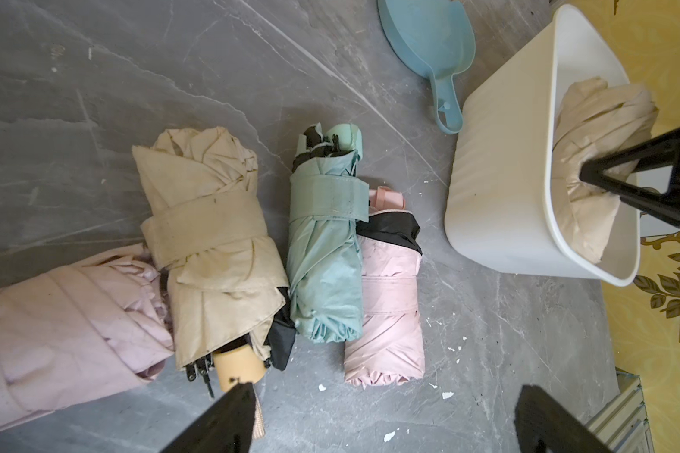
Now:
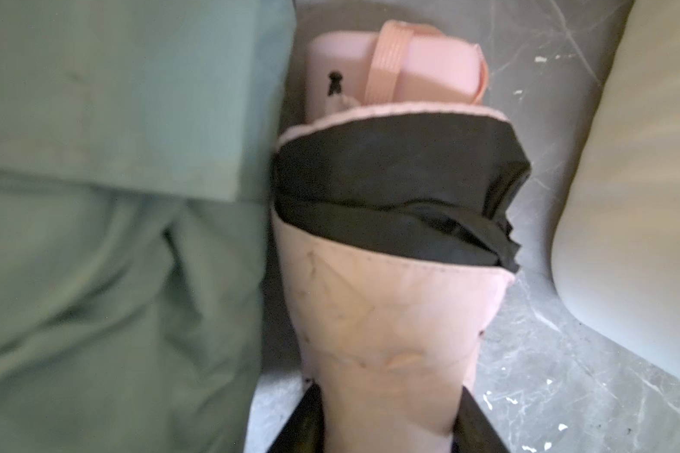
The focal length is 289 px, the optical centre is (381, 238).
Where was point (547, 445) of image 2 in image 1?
[459, 348]
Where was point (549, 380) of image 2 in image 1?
[454, 313]
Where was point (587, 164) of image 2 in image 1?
[449, 217]
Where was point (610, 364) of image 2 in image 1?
[479, 306]
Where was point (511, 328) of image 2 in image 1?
[432, 287]
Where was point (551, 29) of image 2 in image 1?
[427, 171]
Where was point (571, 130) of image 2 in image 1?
[441, 205]
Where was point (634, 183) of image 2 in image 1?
[461, 221]
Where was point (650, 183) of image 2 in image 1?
[465, 220]
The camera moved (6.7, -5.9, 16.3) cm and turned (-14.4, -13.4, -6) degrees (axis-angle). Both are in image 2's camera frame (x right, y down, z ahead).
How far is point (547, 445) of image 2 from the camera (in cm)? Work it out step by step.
Match in image 1: (459, 348)
Lens distortion: small, but non-square pixels can throw off triangulation
Depth by eye ≈ 15.7 cm
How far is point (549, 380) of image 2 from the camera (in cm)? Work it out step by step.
Match in image 1: (454, 313)
Lens distortion: small, but non-square pixels can throw off triangulation
Depth by eye ≈ 15.0 cm
